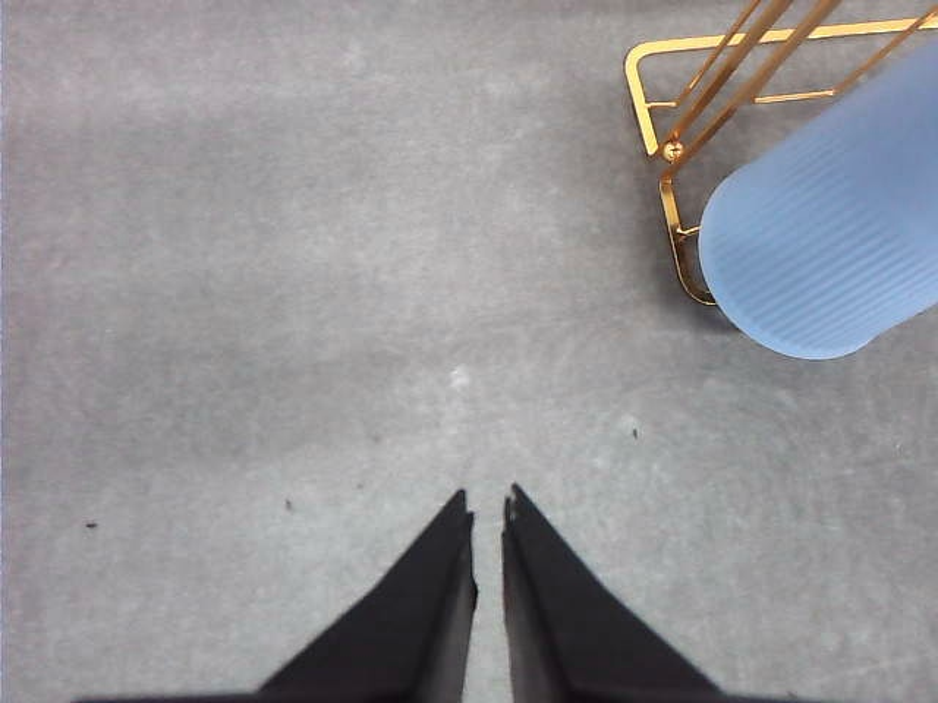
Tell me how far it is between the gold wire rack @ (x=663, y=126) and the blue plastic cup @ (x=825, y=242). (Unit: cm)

Approximately 13.1 cm.

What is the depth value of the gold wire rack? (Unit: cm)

Approximately 32.4 cm.

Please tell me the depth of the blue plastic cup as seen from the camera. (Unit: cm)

Approximately 21.8 cm.

